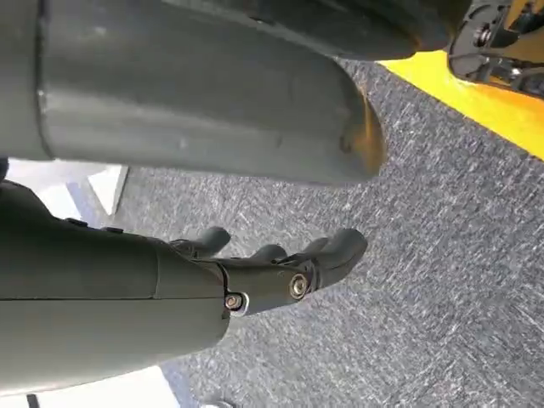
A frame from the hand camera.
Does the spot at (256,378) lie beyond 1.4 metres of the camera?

no

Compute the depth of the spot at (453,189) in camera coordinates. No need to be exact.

around 0.51 metres

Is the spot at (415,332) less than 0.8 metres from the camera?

yes

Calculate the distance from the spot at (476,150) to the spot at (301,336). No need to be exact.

around 0.45 metres

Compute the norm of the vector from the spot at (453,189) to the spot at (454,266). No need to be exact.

around 0.11 metres

